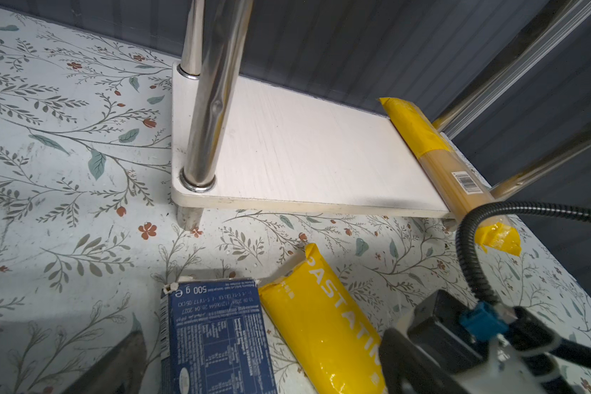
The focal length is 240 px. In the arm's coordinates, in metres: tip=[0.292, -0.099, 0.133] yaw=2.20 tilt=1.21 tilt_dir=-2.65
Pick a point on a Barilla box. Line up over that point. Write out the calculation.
Barilla box: at (216, 363)
Spot straight below the gripper: (216, 374)
Offset right in the image ≈ -0.001 m
Offset up in the image ≈ 0.006 m
Image right, in the arm's axes = (cos(yaw), sin(yaw)) = (cos(2.20), sin(2.20)) = (-0.589, 0.808)
Image up, in the arm's axes = (-sin(yaw), cos(yaw)) = (-0.808, -0.589)
Move = offset right · image right + offset up · image up = -0.001 · (-0.589, 0.808) + 0.006 · (-0.808, -0.589) = (-0.004, -0.004) m
New position = tip + move = (0.292, -0.099) + (-0.004, -0.004) = (0.288, -0.103) m
Distance to move = √((-0.004)² + (-0.004)²) = 0.006 m
Already lined up (within 0.02 m)? 0.006 < 0.02, so yes
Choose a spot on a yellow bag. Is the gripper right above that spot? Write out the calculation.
Yellow bag: at (330, 335)
Spot straight below the gripper: (216, 374)
Offset right in the image ≈ 0.097 m
Offset up in the image ≈ 0.032 m
Image right, in the arm's axes = (cos(yaw), sin(yaw)) = (cos(2.20), sin(2.20)) = (-0.589, 0.808)
Image up, in the arm's axes = (-sin(yaw), cos(yaw)) = (-0.808, -0.589)
Move = offset right · image right + offset up · image up = 0.097 · (-0.589, 0.808) + 0.032 · (-0.808, -0.589) = (-0.083, 0.060) m
New position = tip + move = (0.292, -0.099) + (-0.083, 0.060) = (0.209, -0.039) m
Distance to move = √((-0.083)² + 0.060²) = 0.102 m
Lined up (within 0.02 m)? 0.102 ≥ 0.02, so no
